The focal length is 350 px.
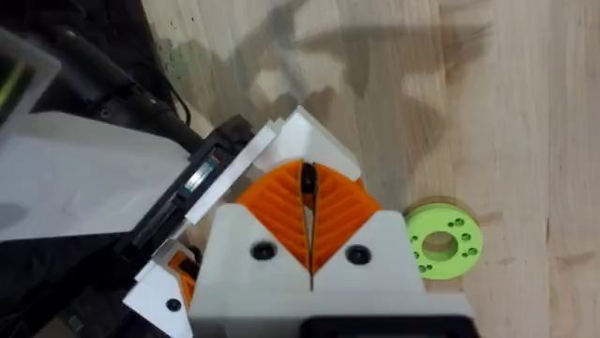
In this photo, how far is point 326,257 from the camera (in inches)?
5.86

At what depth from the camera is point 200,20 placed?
1.145 ft

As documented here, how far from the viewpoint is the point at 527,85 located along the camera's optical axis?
1.071 feet

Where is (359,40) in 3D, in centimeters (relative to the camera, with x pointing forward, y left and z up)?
(33.5, -5.3, 11.8)

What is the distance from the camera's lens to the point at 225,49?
13.95 inches

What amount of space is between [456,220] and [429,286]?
0.315ft

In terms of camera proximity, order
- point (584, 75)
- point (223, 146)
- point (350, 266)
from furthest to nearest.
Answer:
point (584, 75) > point (223, 146) > point (350, 266)

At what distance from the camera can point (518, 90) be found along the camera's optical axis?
329 millimetres

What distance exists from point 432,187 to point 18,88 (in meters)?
0.352

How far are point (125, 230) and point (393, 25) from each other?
0.925ft

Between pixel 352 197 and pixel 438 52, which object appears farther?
pixel 438 52

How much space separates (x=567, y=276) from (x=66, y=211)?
18.32 inches

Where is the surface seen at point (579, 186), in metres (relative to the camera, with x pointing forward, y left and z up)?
(0.348, -0.276, -0.023)

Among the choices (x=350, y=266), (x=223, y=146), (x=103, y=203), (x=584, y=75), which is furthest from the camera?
(x=584, y=75)

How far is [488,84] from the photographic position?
331 millimetres

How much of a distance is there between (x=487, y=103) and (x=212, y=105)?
0.920 ft

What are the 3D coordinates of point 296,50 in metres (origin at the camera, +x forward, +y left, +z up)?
(0.345, 0.008, 0.113)

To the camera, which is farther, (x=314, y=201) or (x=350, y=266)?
(x=314, y=201)

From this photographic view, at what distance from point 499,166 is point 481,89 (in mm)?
82

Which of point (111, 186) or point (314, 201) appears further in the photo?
point (314, 201)

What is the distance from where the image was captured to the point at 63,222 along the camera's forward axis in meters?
0.152

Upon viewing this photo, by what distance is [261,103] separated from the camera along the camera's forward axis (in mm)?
367

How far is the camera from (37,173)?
128 millimetres
